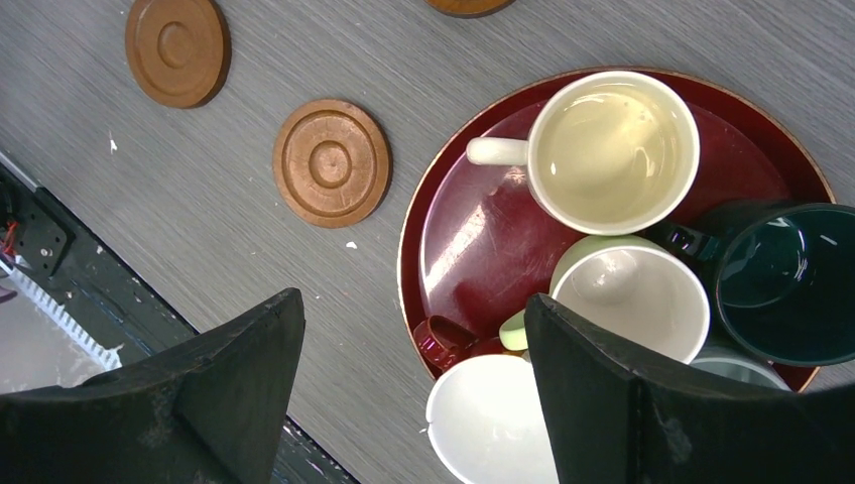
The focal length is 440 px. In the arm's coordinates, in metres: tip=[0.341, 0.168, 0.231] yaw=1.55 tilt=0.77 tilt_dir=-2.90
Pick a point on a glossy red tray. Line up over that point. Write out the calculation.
Glossy red tray: pixel (485, 242)
Spot straight below the gripper: (482, 234)
Offset right in the picture: about 0.003 m
Offset up in the picture: about -0.007 m
Picture right, in the arm's axes = (cos(yaw), sin(yaw)) = (cos(1.55), sin(1.55)) = (0.021, 1.000)
Picture up, in the arm's axes = (-sin(yaw), cos(yaw)) = (-1.000, 0.021)
Move = offset right * picture right + offset up * picture up = 0.003 * (0.021, 1.000) + (-0.007) * (-1.000, 0.021) = (0.007, 0.003) m
New position = tip + move = (0.341, 0.168) + (0.007, 0.003) = (0.348, 0.171) m
Length of the move = sqrt(0.007^2 + 0.003^2) = 0.008 m
Lined up to begin with (within 0.02 m)? 0.008 < 0.02, so yes
